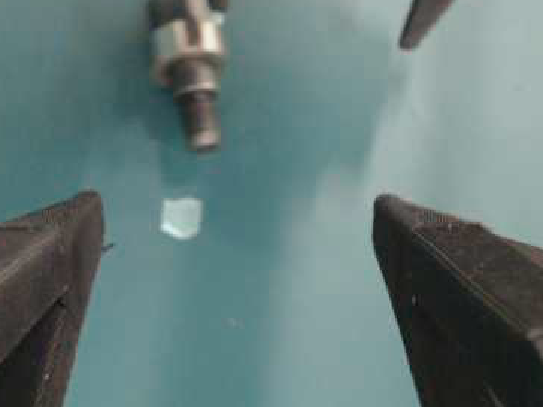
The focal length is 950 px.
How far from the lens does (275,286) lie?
265 mm

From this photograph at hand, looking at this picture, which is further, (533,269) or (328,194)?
(328,194)

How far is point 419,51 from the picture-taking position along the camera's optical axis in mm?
313

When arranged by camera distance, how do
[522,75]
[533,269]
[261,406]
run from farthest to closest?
[522,75], [261,406], [533,269]

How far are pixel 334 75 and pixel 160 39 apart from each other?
0.193 ft

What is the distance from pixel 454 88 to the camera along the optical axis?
12.16 inches

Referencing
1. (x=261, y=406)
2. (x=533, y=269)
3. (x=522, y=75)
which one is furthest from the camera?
(x=522, y=75)

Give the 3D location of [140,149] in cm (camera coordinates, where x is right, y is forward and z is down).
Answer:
(-3.8, 27.5, -1.6)

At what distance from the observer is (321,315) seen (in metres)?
0.26

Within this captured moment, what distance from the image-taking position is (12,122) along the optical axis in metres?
0.27

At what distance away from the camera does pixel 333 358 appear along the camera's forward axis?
0.851ft

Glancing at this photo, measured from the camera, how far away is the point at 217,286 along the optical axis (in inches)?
10.29

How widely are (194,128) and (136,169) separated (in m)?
0.02

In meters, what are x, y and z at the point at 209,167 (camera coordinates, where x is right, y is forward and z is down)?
(-0.018, 0.277, -0.010)

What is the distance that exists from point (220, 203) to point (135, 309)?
0.132 ft

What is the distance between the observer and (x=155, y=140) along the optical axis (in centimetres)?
27.7

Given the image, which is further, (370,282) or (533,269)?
(370,282)

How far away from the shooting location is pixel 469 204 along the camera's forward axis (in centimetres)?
29.0

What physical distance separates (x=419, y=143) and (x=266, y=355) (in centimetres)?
8.6

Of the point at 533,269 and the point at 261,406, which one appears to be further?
the point at 261,406

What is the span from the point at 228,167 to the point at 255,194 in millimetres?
11

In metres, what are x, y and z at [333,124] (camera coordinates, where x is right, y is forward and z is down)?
(0.019, 0.293, -0.024)

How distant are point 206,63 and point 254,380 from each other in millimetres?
92
